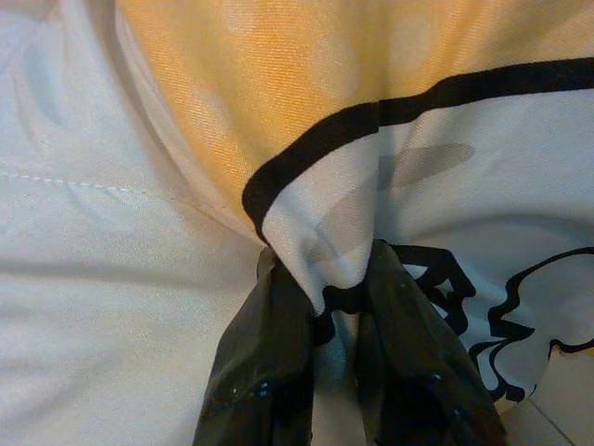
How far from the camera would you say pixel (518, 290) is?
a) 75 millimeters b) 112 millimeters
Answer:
b
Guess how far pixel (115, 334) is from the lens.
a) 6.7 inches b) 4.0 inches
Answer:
b
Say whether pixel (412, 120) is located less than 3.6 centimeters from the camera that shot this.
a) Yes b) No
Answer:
b
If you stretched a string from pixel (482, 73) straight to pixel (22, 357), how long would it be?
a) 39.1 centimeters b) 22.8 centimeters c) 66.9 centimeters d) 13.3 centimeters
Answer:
d
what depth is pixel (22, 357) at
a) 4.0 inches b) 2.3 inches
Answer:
a
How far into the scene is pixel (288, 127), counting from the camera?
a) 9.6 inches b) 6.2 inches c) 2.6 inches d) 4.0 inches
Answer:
c
